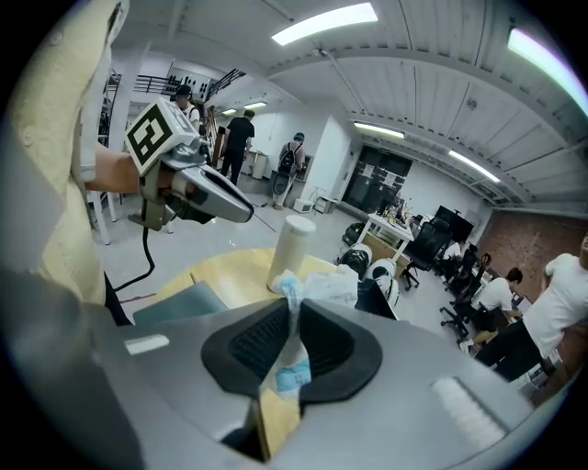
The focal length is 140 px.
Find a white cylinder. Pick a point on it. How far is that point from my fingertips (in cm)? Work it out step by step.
Where the fingertips would meet: at (287, 296), depth: about 10.7 cm
White cylinder: at (292, 248), depth: about 24.6 cm
Forward = object depth - fingertip depth = 24.6 - 10.7 = 13.9 cm
Right of the fingertips: about 0.0 cm
Down from the fingertips: about -2.3 cm
Total distance = sqrt(forward^2 + right^2 + down^2) = sqrt(13.9^2 + 0.0^2 + (-2.3)^2) = 14.1 cm
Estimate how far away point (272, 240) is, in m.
1.85
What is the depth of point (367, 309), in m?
0.34
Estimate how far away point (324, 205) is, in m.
3.66
